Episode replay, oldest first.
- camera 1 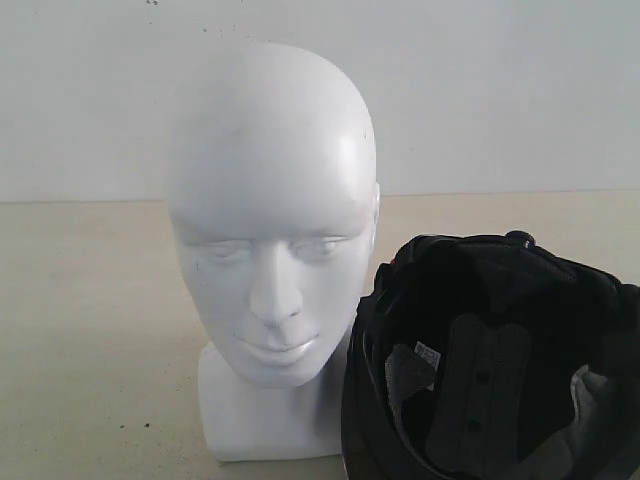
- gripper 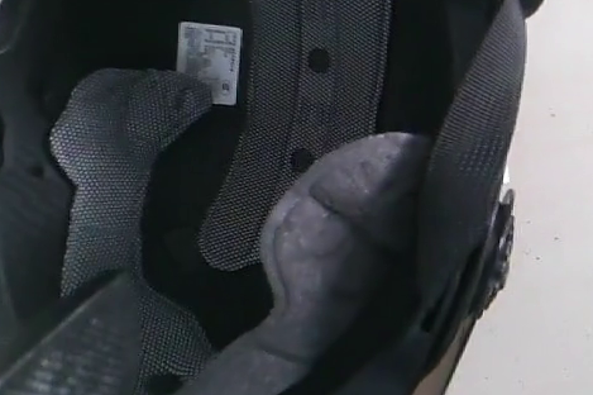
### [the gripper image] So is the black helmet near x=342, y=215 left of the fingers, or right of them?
Left, I think.

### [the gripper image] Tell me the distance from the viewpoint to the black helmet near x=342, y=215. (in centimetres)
Somewhere near 17.3 centimetres.

